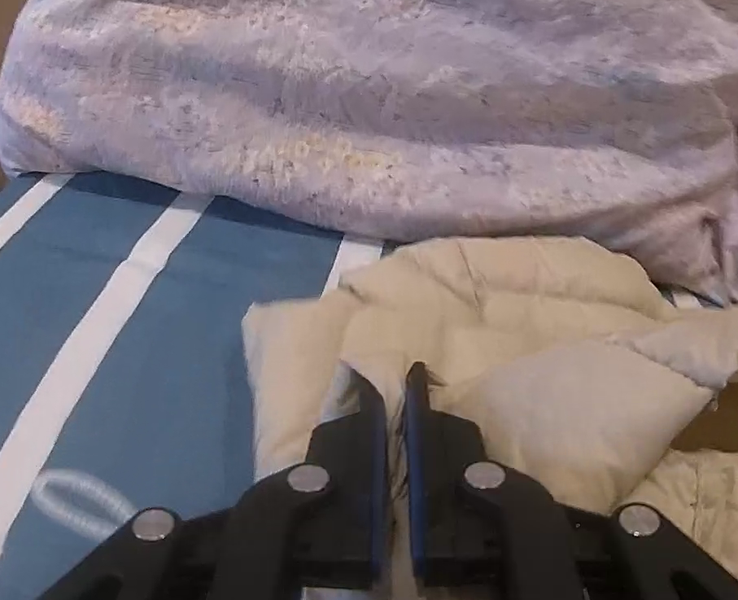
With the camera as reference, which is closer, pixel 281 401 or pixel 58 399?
pixel 281 401

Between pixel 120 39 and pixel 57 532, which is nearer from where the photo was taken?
pixel 57 532

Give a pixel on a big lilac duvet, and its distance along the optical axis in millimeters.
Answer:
(398,11), 276 millimeters

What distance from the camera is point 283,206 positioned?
12.67 inches

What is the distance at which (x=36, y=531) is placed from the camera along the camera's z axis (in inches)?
6.71

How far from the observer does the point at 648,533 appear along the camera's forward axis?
0.207 ft

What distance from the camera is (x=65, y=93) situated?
296 millimetres

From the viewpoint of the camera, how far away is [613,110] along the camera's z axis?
0.936 feet

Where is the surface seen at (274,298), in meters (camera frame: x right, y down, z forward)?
(-0.055, -0.001, 0.293)

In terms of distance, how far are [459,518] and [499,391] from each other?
58 mm

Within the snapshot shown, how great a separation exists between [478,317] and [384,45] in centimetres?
17.5

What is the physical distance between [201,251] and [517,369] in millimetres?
237

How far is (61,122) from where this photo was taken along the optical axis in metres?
0.305

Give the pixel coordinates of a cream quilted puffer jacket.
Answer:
(683, 459)

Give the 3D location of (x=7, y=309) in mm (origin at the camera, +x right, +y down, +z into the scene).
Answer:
(-221, 11, 250)

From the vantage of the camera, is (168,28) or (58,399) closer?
(58,399)

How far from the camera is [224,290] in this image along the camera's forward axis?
0.953 ft

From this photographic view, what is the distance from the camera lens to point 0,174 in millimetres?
596

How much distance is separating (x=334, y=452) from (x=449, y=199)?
24.5cm
